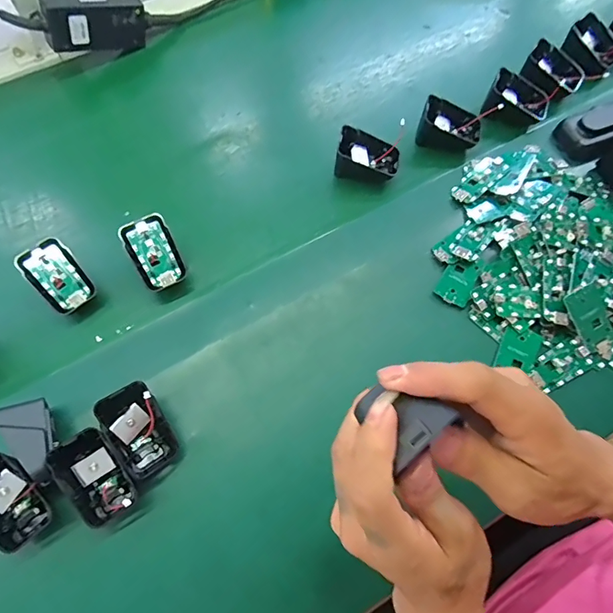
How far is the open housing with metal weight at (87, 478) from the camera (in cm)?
33.8
